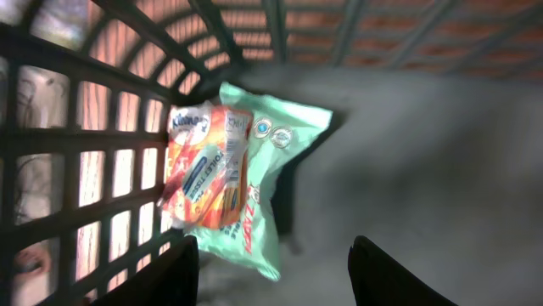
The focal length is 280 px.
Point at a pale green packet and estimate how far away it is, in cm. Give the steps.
Position in the image: (289, 123)
Edge pixels: (228, 260), (277, 98)
Size in the image = √((277 − 228)² + (260 − 98)²) = 169 px
True size ≈ 11.2 cm
Distance = focal length × true size ÷ size in the image = 280 × 11.2 ÷ 169 = 18.6 cm
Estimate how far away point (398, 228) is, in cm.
20.6
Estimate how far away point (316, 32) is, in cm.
14.1
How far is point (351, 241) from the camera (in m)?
0.210
